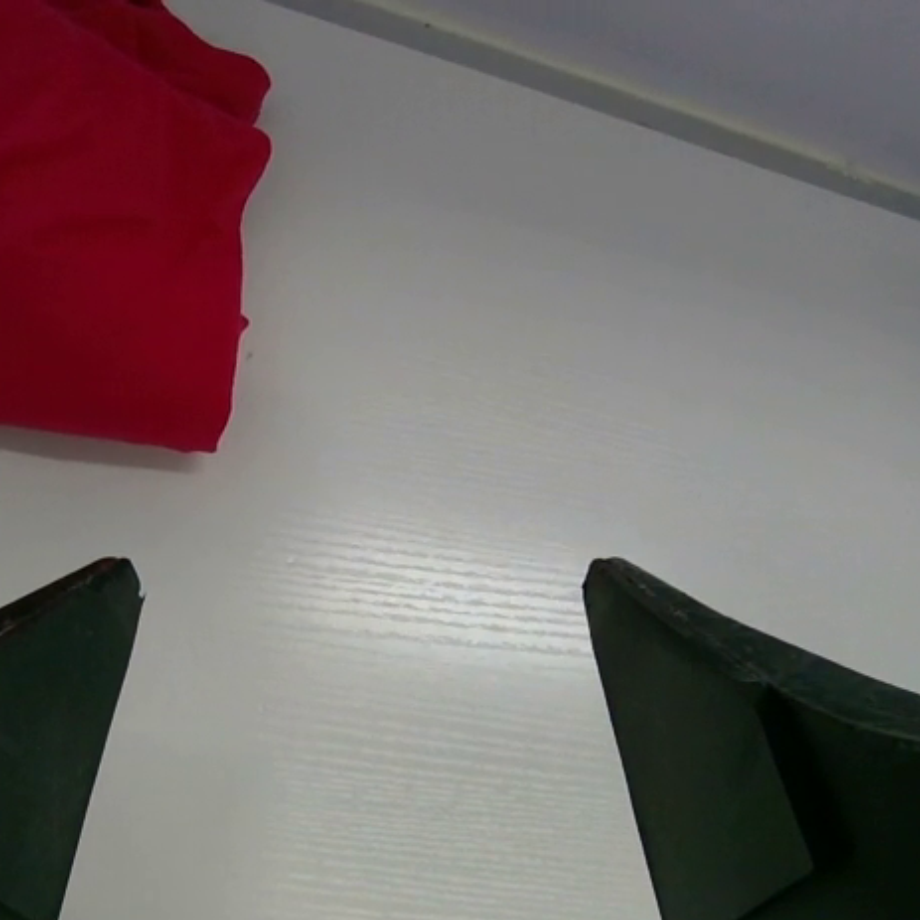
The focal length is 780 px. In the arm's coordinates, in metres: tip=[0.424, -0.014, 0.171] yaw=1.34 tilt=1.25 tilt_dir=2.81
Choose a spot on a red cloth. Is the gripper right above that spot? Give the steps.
Red cloth: pixel (22, 257)
Where the gripper would land: (257, 669)
Gap right in the image ≈ -0.092 m
Gap up in the image ≈ 0.125 m
Image right, in the arm's axes = (cos(yaw), sin(yaw)) = (cos(1.34), sin(1.34)) = (0.229, 0.973)
Image up, in the arm's axes = (-sin(yaw), cos(yaw)) = (-0.973, 0.229)
Move = gap right × image right + gap up × image up = -0.092 × (0.229, 0.973) + 0.125 × (-0.973, 0.229) = (-0.143, -0.061) m
New position = tip + move = (0.424, -0.014) + (-0.143, -0.061) = (0.281, -0.075) m
Length of the move = √((-0.143)² + (-0.061)²) = 0.155 m
Lined up (within 0.02 m)? 0.155 ≥ 0.02, so no
